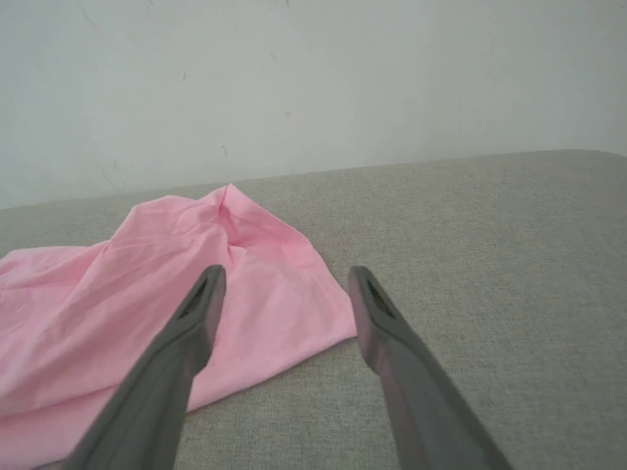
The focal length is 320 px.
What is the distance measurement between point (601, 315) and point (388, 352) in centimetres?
20.9

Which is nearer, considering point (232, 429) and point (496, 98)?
point (232, 429)

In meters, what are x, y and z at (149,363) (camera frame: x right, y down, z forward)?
(-0.035, 0.028, 0.067)

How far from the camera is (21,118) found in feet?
1.745

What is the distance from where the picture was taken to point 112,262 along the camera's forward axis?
181 mm

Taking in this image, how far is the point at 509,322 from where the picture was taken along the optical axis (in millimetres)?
209

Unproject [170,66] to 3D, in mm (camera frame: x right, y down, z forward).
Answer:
(-219, -258, 473)

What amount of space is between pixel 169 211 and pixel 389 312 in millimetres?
187

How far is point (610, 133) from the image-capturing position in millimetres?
513

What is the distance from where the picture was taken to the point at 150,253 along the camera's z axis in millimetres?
194

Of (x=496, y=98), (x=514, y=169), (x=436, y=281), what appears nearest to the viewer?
(x=436, y=281)

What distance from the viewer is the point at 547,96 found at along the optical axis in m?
0.484

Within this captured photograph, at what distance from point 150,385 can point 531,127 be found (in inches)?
24.20

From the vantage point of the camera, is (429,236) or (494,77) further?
(494,77)

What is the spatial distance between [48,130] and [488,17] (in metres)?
0.730

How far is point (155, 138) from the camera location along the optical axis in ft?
1.803

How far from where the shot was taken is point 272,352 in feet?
0.645

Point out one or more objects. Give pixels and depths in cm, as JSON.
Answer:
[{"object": "garment", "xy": [102, 314], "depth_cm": 17.8}]
